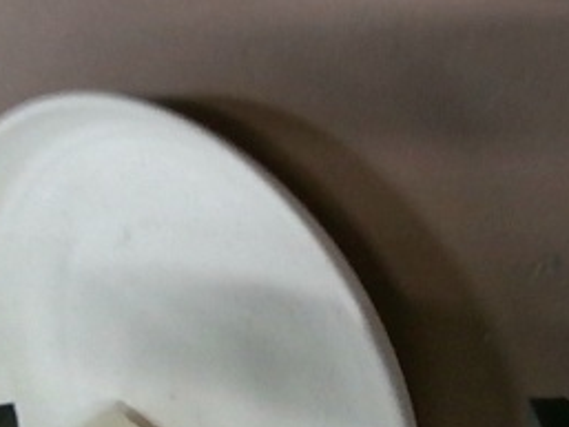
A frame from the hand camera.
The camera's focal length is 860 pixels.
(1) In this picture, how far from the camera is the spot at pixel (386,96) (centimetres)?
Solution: about 21.7 cm
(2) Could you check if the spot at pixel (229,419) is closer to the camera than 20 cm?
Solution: no
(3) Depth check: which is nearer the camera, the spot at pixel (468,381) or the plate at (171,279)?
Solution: the spot at pixel (468,381)
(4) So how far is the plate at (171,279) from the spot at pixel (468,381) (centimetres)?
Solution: about 9.6 cm
